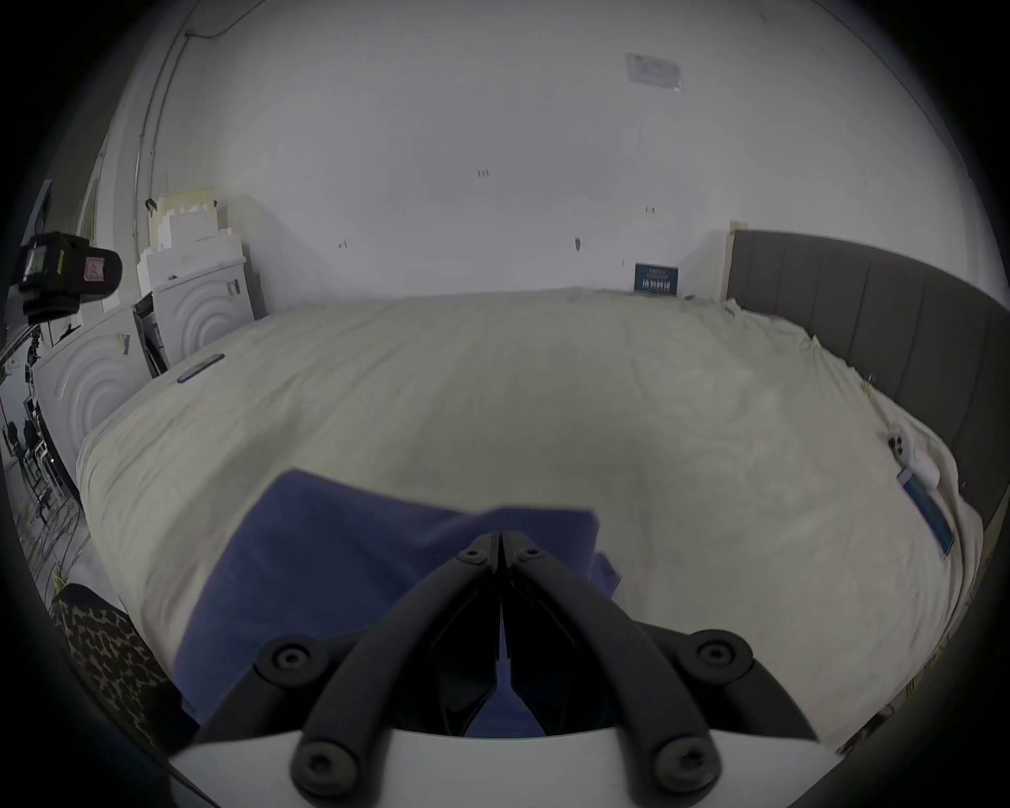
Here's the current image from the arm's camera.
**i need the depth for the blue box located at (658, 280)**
0.987 m

